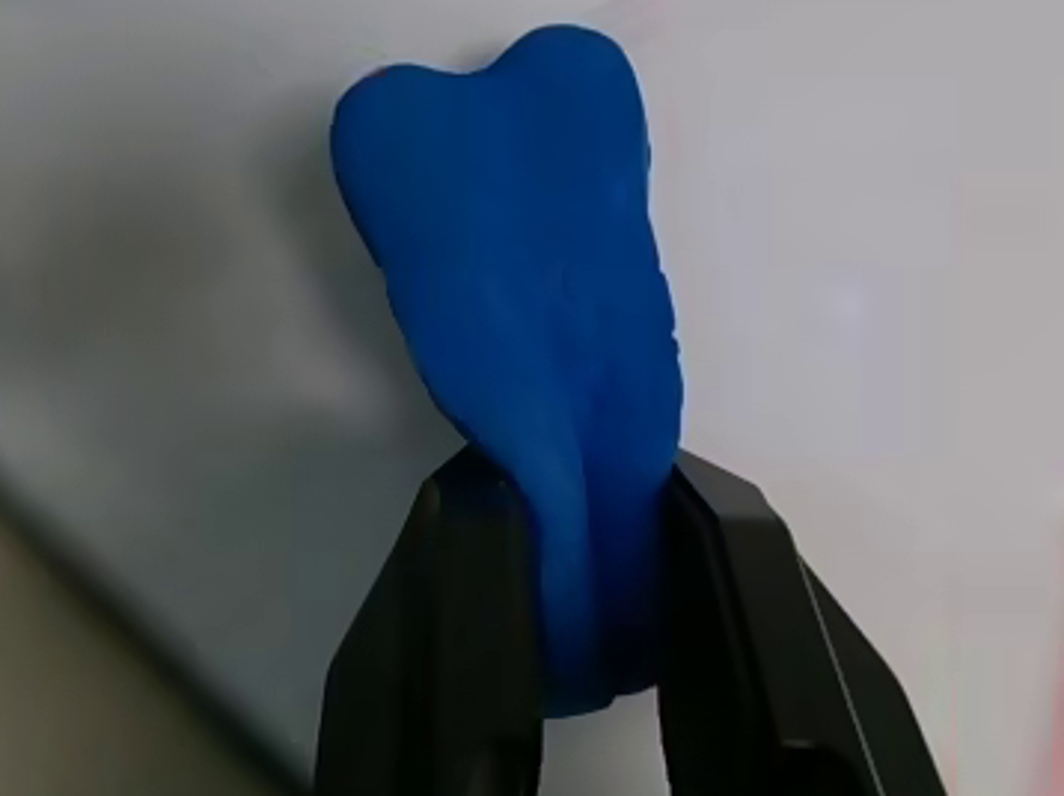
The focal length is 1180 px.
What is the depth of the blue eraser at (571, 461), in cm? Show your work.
Physical size ≈ 6.5 cm
Edge pixels: (473, 74), (630, 690)
Size in the image = √((630 - 473)² + (690 - 74)²) = 636 px
Depth = focal length · physical size / size in the image = 1180 · 6.5 / 636 = 12.1 cm
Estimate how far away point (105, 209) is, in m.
0.159
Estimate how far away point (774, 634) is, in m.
0.093
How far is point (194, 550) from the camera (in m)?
0.163
